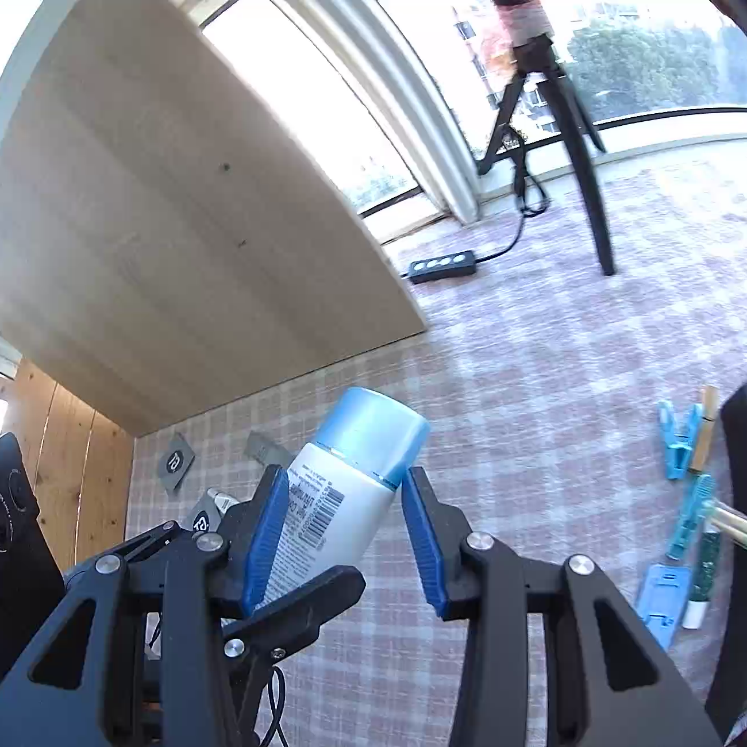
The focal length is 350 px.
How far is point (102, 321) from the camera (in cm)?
32.0
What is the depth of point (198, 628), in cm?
5.0
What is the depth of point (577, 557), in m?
0.065
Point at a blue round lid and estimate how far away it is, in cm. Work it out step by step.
Pixel: (376, 434)
Edges: (353, 466), (393, 400)
Size in pixels = sqrt((393 - 353)^2 + (466 - 400)^2) = 77 px
Actual size ≈ 2.8 cm
Distance = focal length * actual size / size in pixels = 350 * 2.8 / 77 = 12.7 cm
